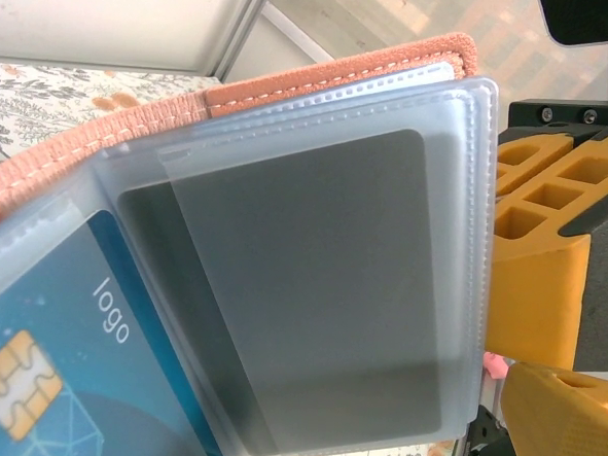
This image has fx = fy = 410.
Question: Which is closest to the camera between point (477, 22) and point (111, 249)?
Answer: point (111, 249)

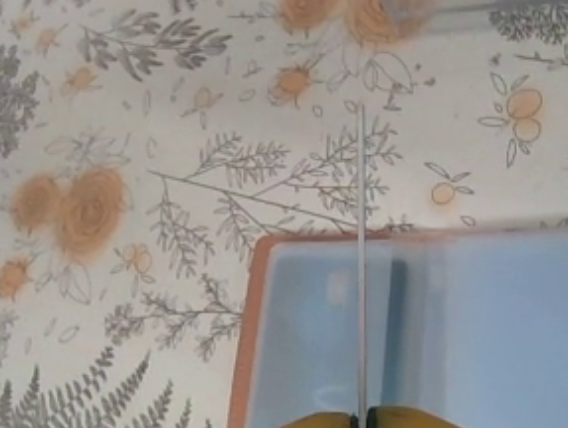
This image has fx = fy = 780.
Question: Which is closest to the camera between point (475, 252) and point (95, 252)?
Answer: point (475, 252)

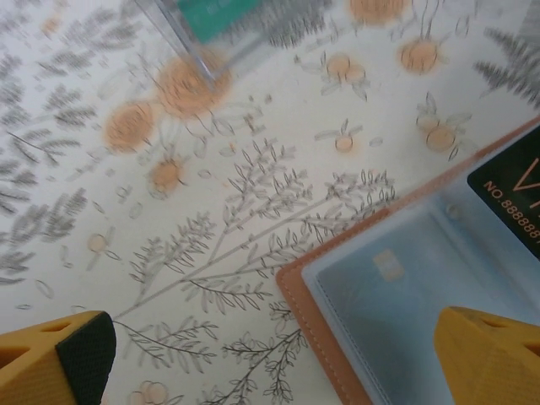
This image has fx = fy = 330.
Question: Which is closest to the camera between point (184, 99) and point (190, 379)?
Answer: point (190, 379)

